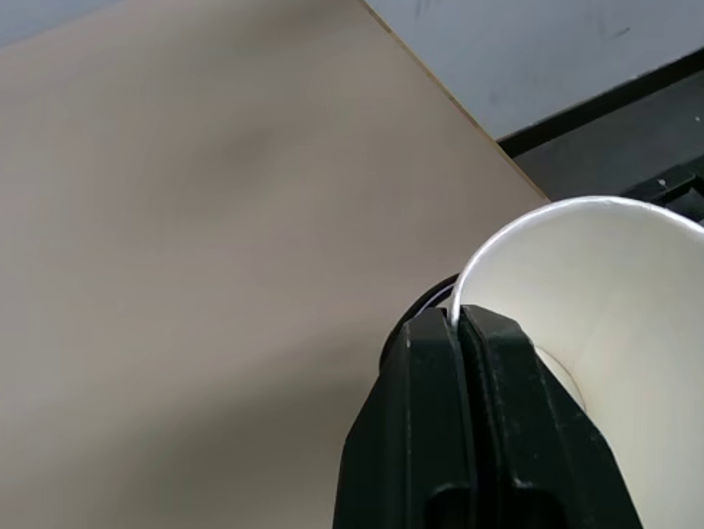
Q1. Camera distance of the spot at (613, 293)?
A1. About 126 millimetres.

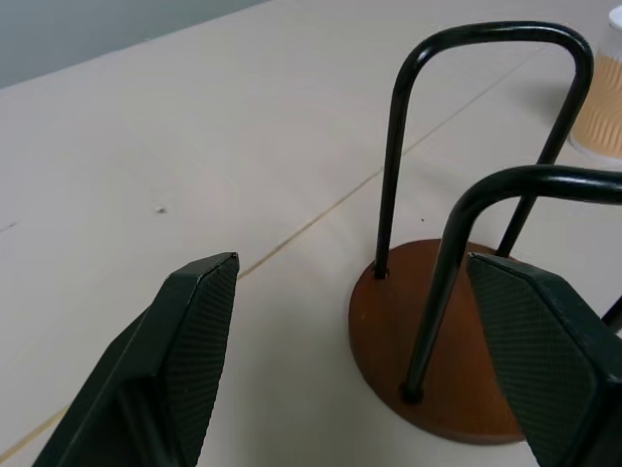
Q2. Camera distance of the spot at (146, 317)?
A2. About 69 millimetres.

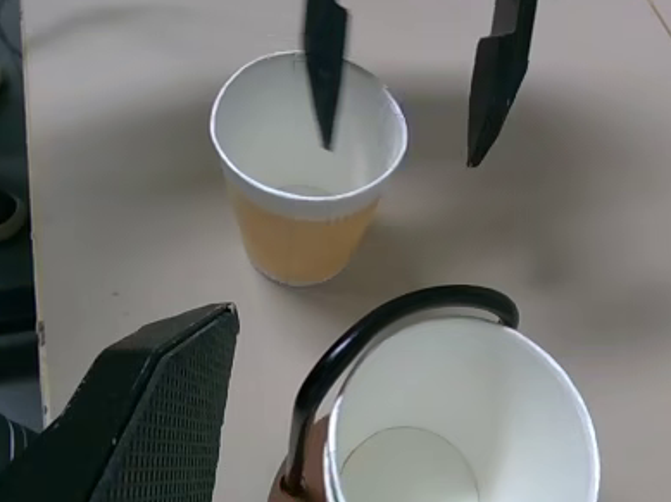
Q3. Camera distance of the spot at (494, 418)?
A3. About 225 millimetres.

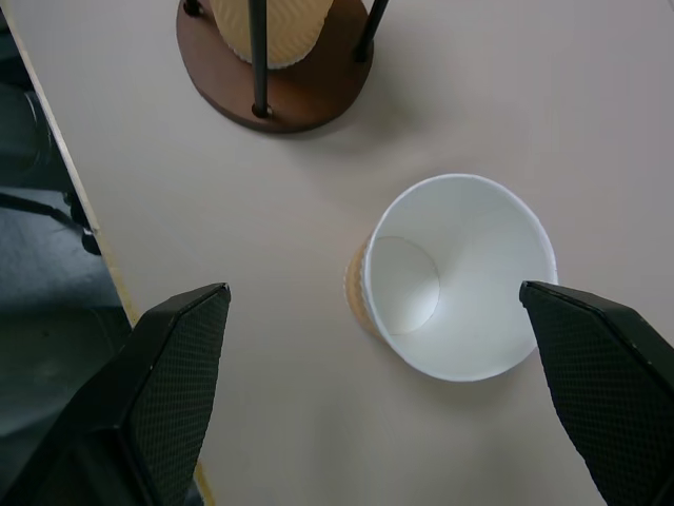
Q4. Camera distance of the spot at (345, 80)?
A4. About 231 millimetres.

